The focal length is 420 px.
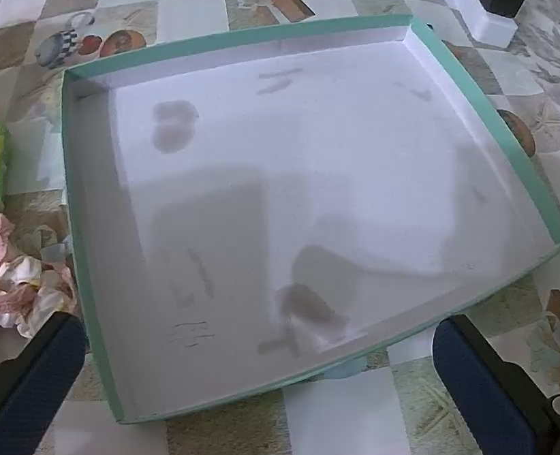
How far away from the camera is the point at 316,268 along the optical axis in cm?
23.4

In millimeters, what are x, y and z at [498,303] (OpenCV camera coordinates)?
(141, 51, 241)

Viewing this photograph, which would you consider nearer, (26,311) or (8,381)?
(8,381)

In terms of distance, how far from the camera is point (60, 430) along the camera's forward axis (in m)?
0.18

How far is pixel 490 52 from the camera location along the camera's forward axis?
358 millimetres

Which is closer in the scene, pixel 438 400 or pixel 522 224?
pixel 438 400

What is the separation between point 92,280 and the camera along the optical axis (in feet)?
0.69

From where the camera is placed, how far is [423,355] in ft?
0.72

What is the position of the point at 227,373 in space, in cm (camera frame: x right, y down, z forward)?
(-2.6, 7.5, 20.3)

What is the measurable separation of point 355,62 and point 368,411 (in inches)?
10.02

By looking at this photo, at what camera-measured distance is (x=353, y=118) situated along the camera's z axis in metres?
0.29

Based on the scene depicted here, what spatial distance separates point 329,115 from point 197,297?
15.5cm

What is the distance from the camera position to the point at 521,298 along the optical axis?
0.24 m

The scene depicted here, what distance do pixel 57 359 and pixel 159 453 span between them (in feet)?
0.40

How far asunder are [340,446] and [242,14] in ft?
1.09

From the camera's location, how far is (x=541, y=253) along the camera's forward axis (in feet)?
0.83

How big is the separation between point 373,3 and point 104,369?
0.38 m

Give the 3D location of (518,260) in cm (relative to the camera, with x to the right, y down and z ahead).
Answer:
(16.2, 2.5, 25.1)

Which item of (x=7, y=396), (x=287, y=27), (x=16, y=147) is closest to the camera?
(x=7, y=396)

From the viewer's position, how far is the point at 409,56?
327 mm

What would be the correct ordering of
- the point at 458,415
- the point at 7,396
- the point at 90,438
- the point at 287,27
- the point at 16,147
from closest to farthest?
the point at 7,396, the point at 90,438, the point at 458,415, the point at 16,147, the point at 287,27

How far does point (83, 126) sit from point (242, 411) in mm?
207

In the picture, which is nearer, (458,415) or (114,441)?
(114,441)
